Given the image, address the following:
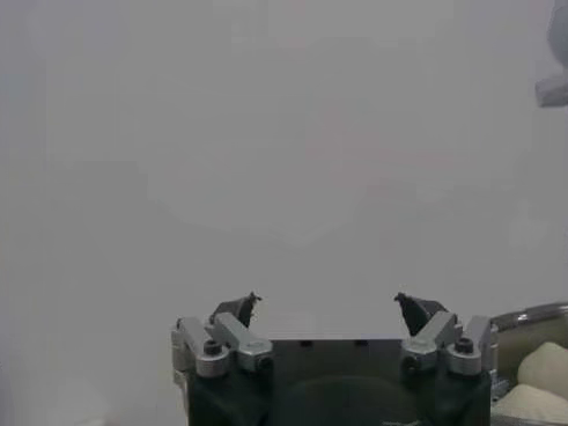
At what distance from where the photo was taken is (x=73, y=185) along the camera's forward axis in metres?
0.727

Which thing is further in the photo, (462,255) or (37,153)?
(37,153)

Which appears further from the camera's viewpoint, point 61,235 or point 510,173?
point 61,235

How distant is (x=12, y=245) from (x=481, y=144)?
2.869 ft

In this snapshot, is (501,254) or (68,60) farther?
(68,60)

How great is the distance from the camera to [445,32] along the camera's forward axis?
2.149ft

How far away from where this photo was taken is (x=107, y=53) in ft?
2.358

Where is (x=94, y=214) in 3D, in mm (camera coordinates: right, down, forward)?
(-350, 4, 725)

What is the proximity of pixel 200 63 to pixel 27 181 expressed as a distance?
1.282ft

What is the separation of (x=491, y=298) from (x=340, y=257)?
0.263 meters

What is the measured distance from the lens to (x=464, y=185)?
25.09 inches

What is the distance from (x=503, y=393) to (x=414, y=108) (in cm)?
46.1

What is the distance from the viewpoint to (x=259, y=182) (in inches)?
27.30

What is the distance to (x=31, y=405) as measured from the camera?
0.741m

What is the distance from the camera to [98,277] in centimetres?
72.6

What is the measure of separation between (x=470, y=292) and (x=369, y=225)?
20.4 centimetres

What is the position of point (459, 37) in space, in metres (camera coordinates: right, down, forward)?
(0.311, -0.309, 0.651)

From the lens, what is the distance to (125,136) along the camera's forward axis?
0.719 m

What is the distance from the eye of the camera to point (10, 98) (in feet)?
2.403

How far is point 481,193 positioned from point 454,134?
113 mm

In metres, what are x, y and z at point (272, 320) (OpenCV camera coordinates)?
(-0.020, 0.193, 0.689)
